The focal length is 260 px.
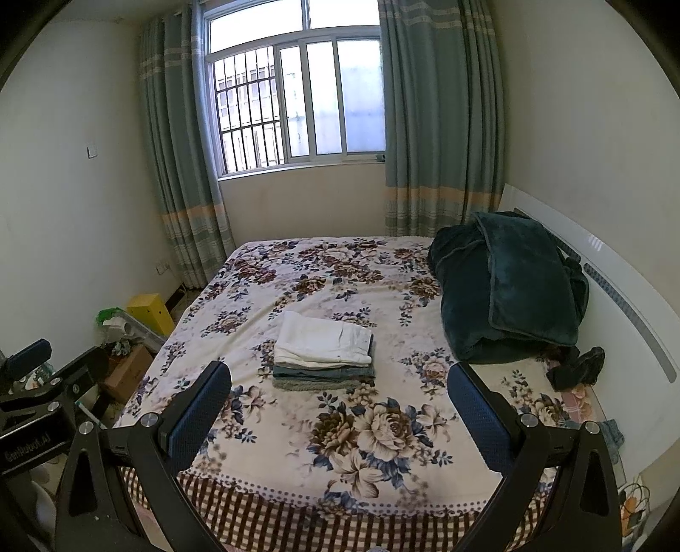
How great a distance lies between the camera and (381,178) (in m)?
1.710

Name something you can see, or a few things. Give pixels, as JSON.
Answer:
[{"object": "white headboard", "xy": [616, 297]}]

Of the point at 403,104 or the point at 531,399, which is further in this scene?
the point at 403,104

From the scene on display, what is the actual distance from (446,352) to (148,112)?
2.645 m

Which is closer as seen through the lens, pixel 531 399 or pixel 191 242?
pixel 531 399

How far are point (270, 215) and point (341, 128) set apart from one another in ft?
2.866

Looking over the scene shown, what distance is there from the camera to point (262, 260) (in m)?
1.528

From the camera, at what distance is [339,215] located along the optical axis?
189.8 cm

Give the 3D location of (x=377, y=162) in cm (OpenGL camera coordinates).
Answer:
(26.1, 85.7, -165.7)

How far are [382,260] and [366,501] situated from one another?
1167 millimetres

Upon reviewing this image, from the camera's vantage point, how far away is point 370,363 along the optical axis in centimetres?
77.6

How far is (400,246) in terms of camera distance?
154.3 centimetres

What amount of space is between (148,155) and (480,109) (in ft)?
8.568

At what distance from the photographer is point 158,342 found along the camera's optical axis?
151.1 cm

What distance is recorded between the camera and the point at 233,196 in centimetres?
188.1

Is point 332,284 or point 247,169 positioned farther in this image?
point 247,169

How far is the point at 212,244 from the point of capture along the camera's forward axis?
200.9 centimetres

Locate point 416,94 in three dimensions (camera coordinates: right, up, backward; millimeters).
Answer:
(511, 1274, -1338)
